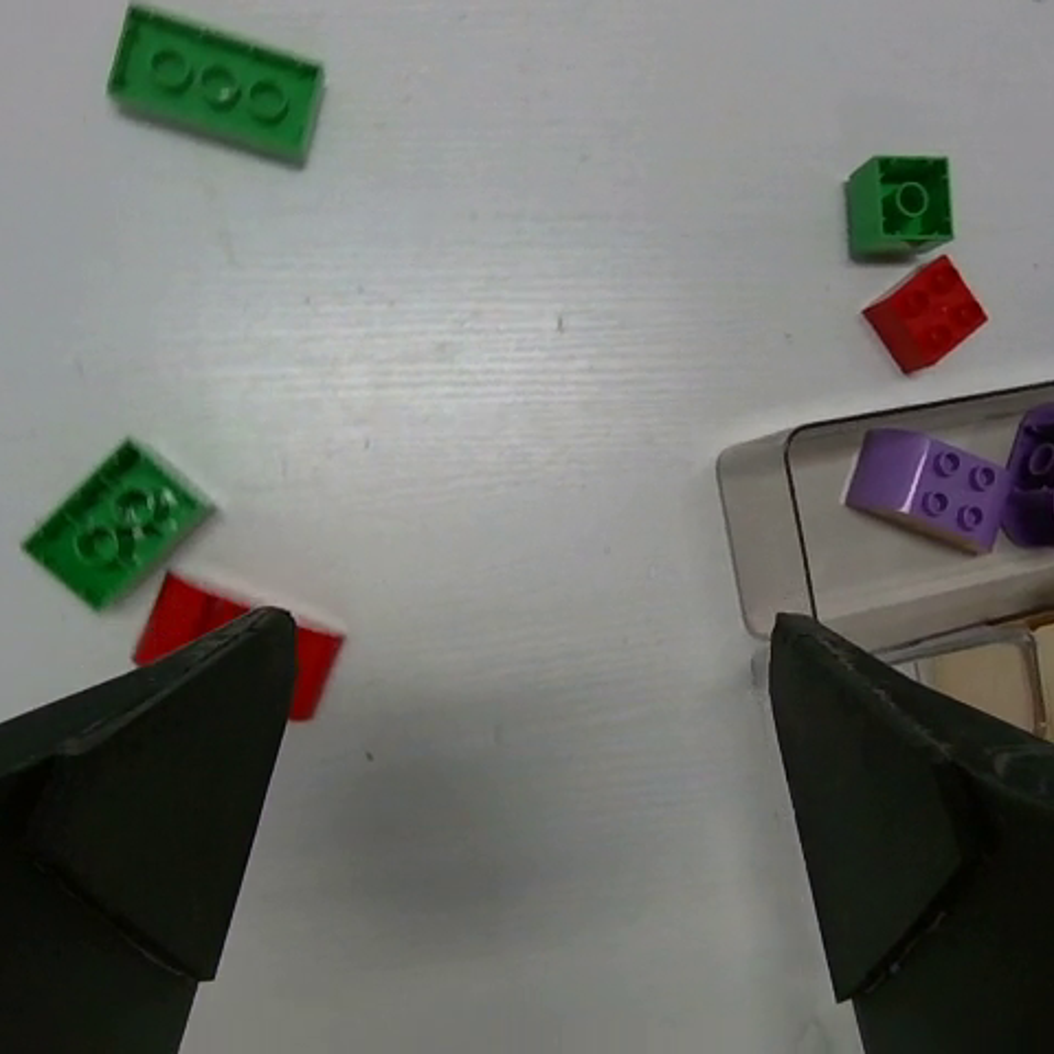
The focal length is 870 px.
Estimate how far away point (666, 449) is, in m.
0.328
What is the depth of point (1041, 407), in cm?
35.6
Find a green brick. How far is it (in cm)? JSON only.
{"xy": [119, 521], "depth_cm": 27.3}
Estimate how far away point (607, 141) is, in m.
0.323
